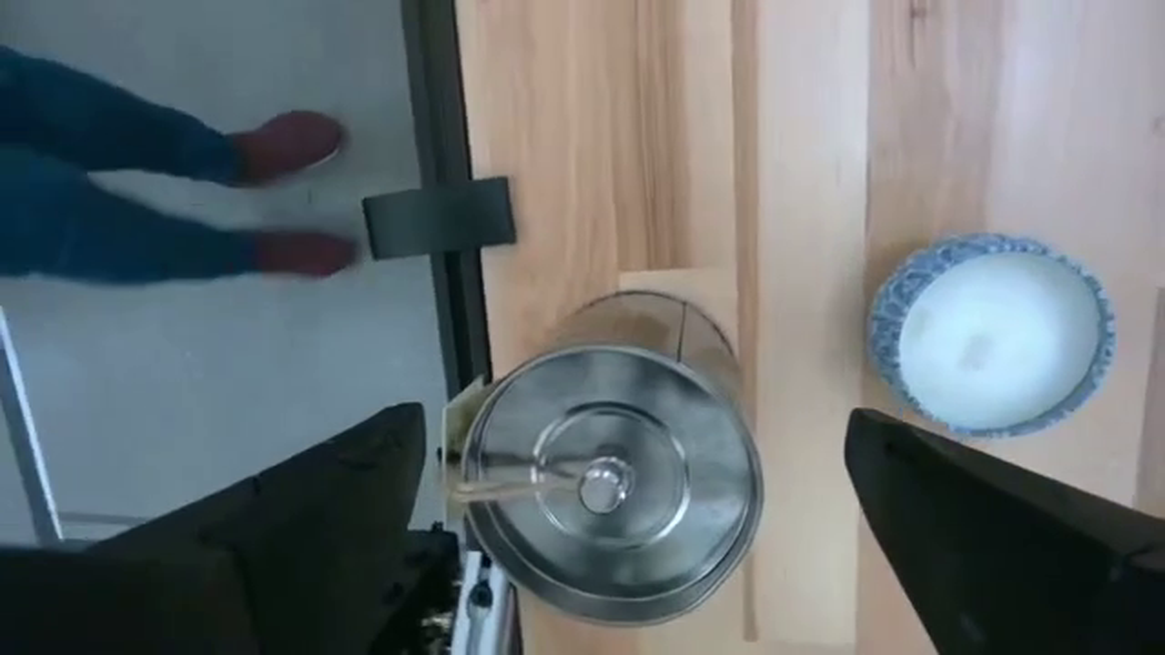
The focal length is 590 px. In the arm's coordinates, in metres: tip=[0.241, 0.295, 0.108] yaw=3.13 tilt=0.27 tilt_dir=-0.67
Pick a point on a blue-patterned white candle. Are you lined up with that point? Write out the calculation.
Blue-patterned white candle: pixel (994, 337)
Going straight down, the gripper lands at: (655, 380)
Error right in the image: about 0.099 m
Error up in the image: about 0.002 m
Image right, in the arm's axes = (cos(yaw), sin(yaw)) = (cos(3.13), sin(3.13)) = (-1.000, 0.012)
Image up, in the arm's axes = (-sin(yaw), cos(yaw)) = (-0.012, -1.000)
Move = error right * image right + error up * image up = 0.099 * (-1.000, 0.012) + 0.002 * (-0.012, -1.000) = (-0.099, -0.001) m
Goal = tip + move = (0.241, 0.295) + (-0.099, -0.001) = (0.142, 0.294) m
Length of the move = sqrt((-0.099)^2 + (-0.001)^2) = 0.099 m
Lined up (within 0.02 m)? 0.099 >= 0.02, so no
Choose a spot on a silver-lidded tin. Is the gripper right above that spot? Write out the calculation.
Silver-lidded tin: pixel (610, 483)
Going straight down, the gripper lands at: (655, 380)
Error right in the image: about -0.011 m
Error up in the image: about -0.028 m
Image right, in the arm's axes = (cos(yaw), sin(yaw)) = (cos(3.13), sin(3.13)) = (-1.000, 0.012)
Image up, in the arm's axes = (-sin(yaw), cos(yaw)) = (-0.012, -1.000)
Move = error right * image right + error up * image up = -0.011 * (-1.000, 0.012) + (-0.028) * (-0.012, -1.000) = (0.011, 0.028) m
Goal = tip + move = (0.241, 0.295) + (0.011, 0.028) = (0.252, 0.323) m
Length of the move = sqrt(0.011^2 + 0.028^2) = 0.030 m
Lined up (within 0.02 m)? 0.030 >= 0.02, so no
